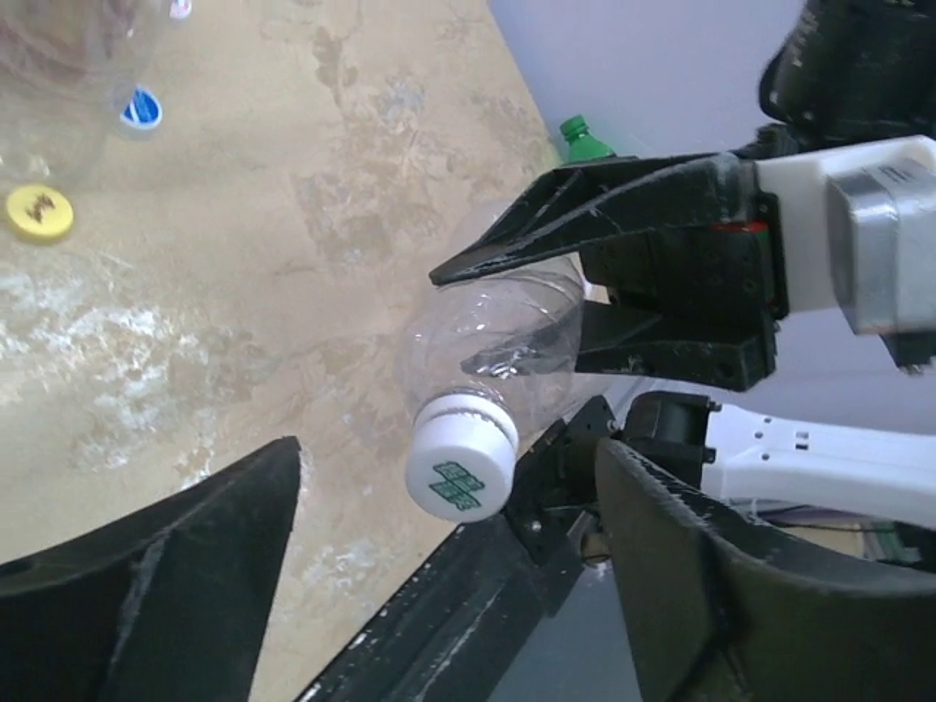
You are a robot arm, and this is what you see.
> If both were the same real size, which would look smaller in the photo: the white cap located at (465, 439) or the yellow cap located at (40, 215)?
the yellow cap
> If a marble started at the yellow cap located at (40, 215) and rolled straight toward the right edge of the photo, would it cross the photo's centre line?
yes
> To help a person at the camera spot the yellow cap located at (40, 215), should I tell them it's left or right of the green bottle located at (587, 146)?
left
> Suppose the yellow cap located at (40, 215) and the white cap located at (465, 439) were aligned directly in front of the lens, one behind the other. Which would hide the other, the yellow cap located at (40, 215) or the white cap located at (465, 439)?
the white cap
